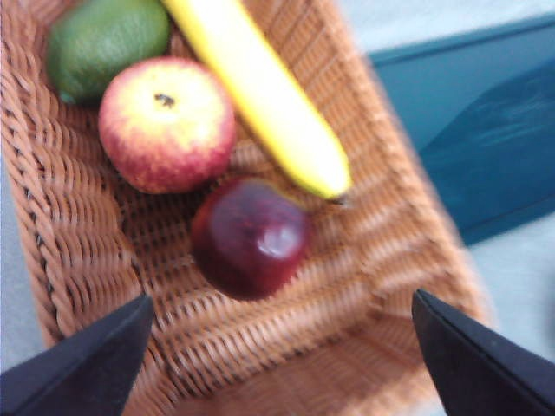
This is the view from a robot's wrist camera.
**Question:** is the plum located at (250,237) closer than 0.37 metres to the camera
**Answer:** yep

**Question:** Pixel (224,107) is it farther from camera than pixel (290,289)?
**Answer:** nope

**Question:** Which one is closer up, pixel (350,173) or pixel (535,127)? Reply in plain English.
**Answer:** Pixel (350,173).

**Question:** Quick sanity check: pixel (328,377) more than 0.4 metres out from the camera?
**Answer:** nope

**Question:** how far away is pixel (467,134) from the camera in this shot
Reply in plain English.
**Answer:** Estimated at 0.305 metres.

**Question:** In this picture, how far from the camera is pixel (49,195)? Reply in plain English.
**Answer:** 0.189 metres or so.

